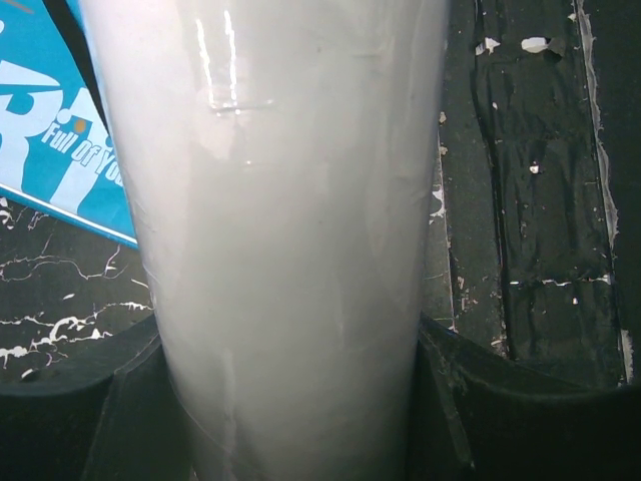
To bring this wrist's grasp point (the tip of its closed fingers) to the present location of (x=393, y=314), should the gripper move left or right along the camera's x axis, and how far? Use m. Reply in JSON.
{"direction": "right", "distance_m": 0.021}

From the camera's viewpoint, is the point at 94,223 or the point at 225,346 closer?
the point at 225,346

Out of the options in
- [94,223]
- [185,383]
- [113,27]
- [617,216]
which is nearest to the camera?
[113,27]

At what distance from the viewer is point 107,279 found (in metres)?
0.332

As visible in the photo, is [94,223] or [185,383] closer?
[185,383]

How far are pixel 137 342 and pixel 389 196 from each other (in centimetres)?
7.2

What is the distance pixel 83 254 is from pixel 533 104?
35.4 cm

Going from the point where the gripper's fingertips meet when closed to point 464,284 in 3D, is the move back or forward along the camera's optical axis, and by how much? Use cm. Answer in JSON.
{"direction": "forward", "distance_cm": 15.0}

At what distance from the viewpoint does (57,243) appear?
344mm

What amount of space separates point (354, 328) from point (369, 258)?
1.3cm

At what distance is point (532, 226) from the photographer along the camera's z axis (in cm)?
29.4

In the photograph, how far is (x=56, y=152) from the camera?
1.123 ft

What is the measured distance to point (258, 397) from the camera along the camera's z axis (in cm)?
7.6

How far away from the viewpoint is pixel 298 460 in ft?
0.270

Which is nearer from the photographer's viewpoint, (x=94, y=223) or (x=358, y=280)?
(x=358, y=280)

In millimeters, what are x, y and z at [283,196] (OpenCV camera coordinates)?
(-5, -6, 62)

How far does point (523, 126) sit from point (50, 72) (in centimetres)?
38.0

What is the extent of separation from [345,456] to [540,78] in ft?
1.015

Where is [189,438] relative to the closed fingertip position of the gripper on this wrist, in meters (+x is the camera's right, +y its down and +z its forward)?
(-0.019, 0.022, -0.060)

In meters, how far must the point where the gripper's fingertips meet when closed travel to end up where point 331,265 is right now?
0.083

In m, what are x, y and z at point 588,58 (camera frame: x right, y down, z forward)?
(0.182, -0.124, 0.302)

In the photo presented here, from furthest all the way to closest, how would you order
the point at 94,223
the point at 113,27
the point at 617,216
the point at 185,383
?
1. the point at 94,223
2. the point at 617,216
3. the point at 185,383
4. the point at 113,27

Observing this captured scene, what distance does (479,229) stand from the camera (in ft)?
0.990

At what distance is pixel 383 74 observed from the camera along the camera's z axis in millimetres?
62

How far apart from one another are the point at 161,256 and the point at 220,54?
0.109 ft

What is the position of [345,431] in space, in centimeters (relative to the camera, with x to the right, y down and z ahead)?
(0.5, 3.6, 8.2)

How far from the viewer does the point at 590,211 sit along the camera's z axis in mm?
288
